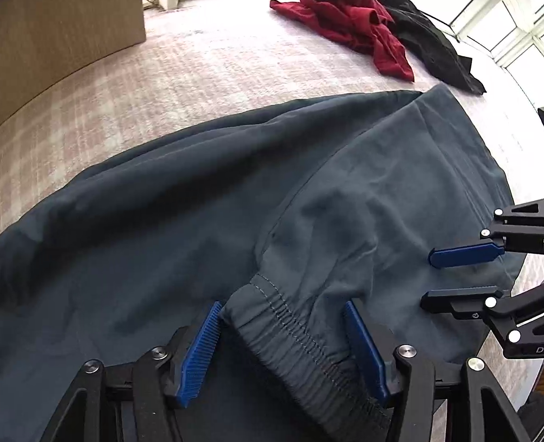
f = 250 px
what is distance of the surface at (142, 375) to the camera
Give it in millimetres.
59 mm
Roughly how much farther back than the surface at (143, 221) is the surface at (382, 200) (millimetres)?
30 mm
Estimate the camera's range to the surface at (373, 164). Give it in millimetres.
162 mm
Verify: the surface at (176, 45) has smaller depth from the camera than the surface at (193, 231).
No
